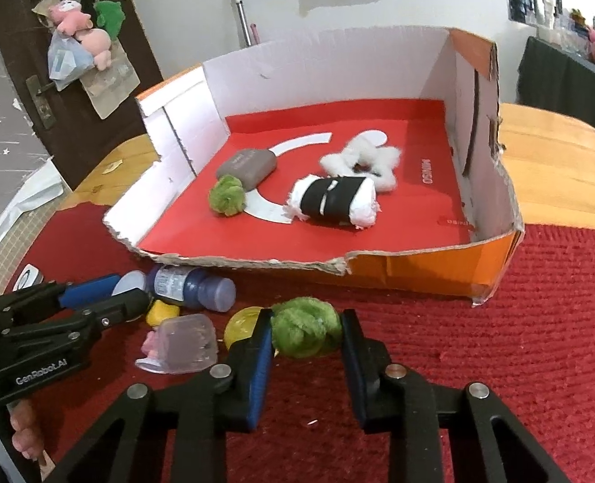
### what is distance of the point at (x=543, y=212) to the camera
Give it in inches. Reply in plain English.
Relative to the camera, the point at (x=543, y=212) sits at a depth of 6.0 inches.

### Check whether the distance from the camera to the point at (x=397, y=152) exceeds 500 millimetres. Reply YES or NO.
NO

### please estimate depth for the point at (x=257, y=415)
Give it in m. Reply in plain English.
From where the picture was taken, the point at (x=257, y=415) is about 0.068 metres away.

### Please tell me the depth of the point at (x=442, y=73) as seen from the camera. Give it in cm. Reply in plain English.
In this image, the depth of the point at (x=442, y=73) is roughly 20.2 centimetres.

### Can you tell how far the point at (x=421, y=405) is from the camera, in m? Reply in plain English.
The camera is separated from the point at (x=421, y=405) by 0.058 metres.

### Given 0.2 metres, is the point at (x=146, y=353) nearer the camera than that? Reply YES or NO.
YES

